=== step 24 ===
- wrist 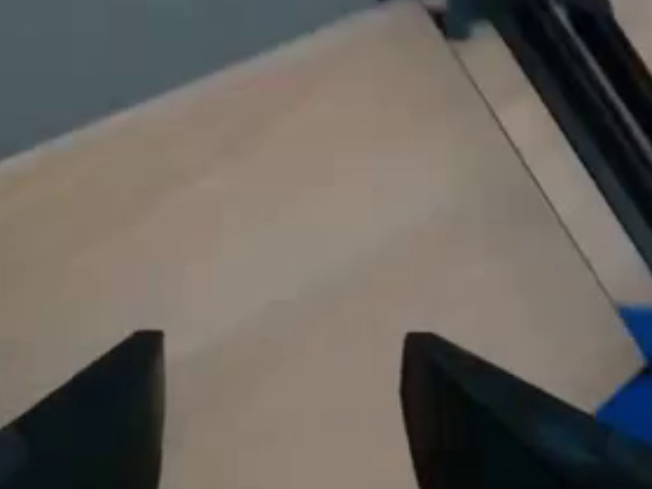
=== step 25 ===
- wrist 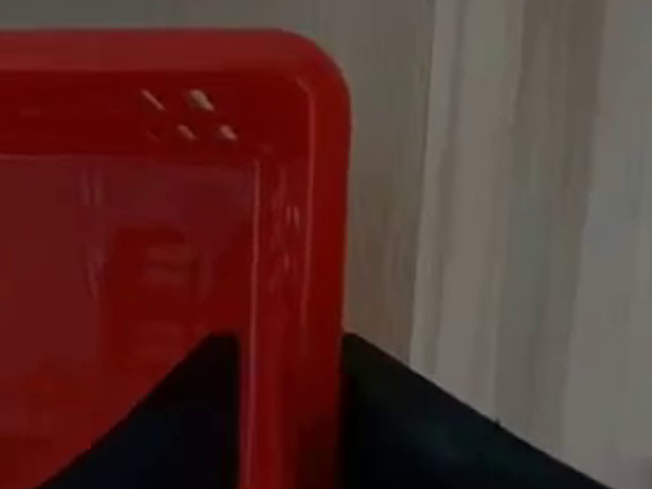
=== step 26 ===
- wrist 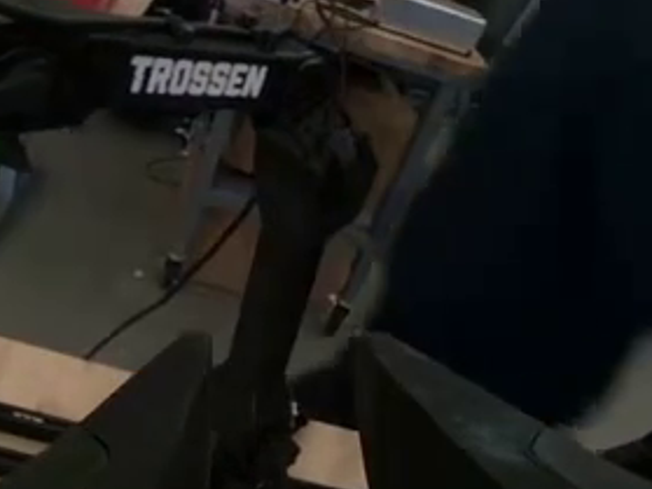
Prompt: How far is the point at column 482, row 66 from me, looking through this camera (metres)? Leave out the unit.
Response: 2.203

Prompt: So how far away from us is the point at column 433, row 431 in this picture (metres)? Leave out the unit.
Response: 0.080

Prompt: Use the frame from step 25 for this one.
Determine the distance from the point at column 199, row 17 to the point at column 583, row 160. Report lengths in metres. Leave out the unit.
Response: 0.150

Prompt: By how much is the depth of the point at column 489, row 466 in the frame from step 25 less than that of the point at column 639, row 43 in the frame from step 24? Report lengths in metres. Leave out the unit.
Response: 0.553

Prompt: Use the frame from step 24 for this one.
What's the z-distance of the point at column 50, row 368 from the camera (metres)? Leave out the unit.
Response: 0.227

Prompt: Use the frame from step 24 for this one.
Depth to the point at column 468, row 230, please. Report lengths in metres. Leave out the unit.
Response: 0.315

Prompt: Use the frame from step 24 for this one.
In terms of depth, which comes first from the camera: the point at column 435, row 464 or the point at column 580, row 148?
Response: point at column 435, row 464

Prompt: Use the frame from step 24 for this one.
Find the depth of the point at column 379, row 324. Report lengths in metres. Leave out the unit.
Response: 0.285

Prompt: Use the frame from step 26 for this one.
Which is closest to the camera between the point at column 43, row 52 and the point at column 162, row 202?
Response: point at column 43, row 52

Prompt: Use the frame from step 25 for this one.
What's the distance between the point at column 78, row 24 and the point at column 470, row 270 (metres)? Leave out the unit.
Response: 0.176

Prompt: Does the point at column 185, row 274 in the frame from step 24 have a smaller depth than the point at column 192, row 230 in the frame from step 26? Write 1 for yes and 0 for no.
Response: 1

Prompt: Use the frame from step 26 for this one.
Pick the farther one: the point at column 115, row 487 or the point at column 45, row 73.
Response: point at column 45, row 73

